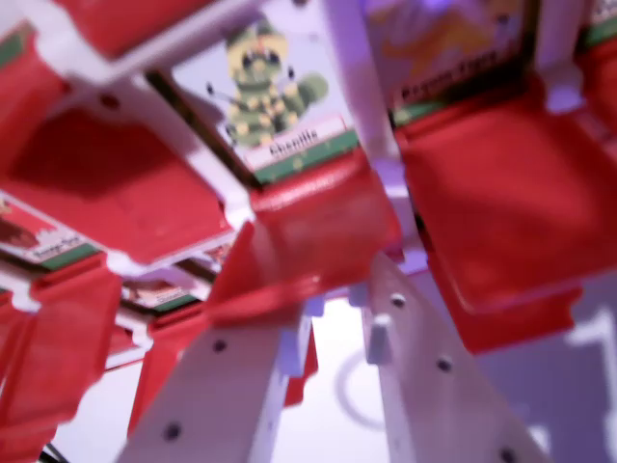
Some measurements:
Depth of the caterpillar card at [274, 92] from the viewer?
Close to 5.8 cm.
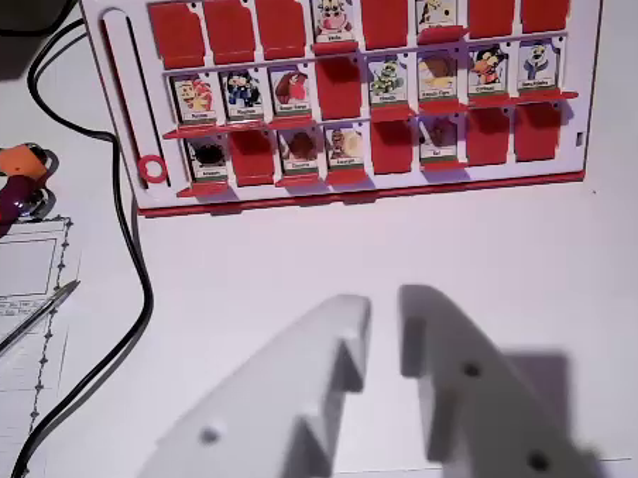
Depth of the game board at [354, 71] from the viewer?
Close to 30.8 cm.
